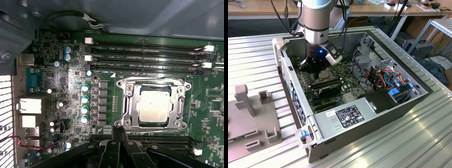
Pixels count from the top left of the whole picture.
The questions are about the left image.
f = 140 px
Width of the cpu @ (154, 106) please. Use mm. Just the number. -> 44
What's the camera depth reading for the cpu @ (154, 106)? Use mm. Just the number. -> 185
